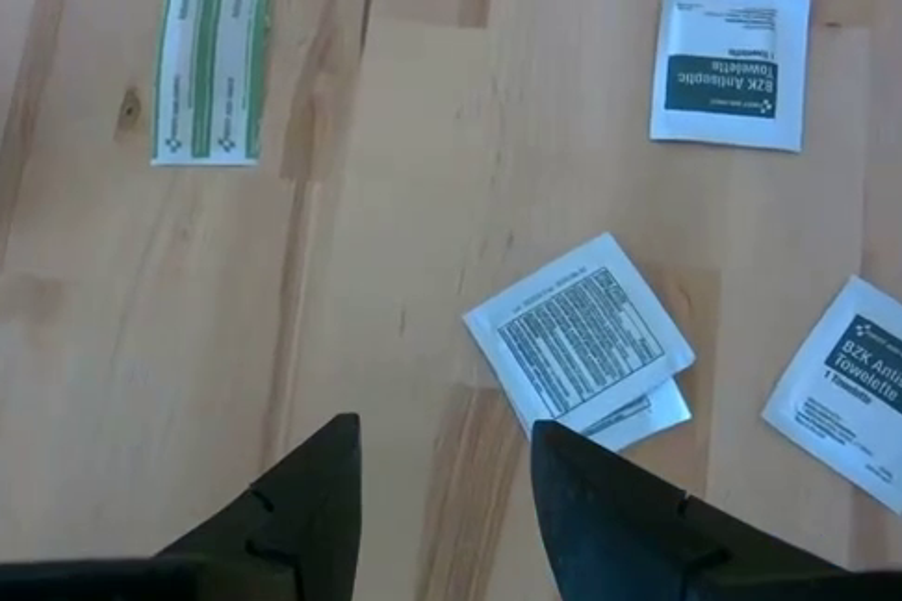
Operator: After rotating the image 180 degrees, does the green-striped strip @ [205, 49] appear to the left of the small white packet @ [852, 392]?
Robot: no
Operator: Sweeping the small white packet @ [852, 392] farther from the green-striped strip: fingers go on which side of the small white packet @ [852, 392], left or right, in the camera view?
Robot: left
